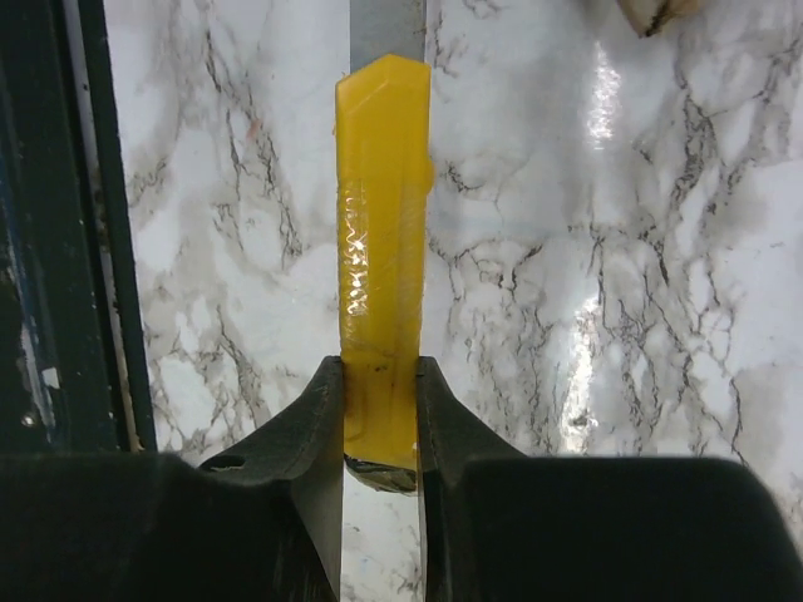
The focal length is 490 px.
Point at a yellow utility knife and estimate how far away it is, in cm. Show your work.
Location: (383, 99)
Edge pixels: (339, 246), (424, 245)
Size in the image = sqrt((424 - 339)**2 + (246 - 245)**2) = 85 px
True size ~ 2.2 cm
Depth = focal length * true size / size in the image = 490 * 2.2 / 85 = 12.7 cm
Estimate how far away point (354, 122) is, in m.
0.12
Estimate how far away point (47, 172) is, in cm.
31.2
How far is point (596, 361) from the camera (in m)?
0.24
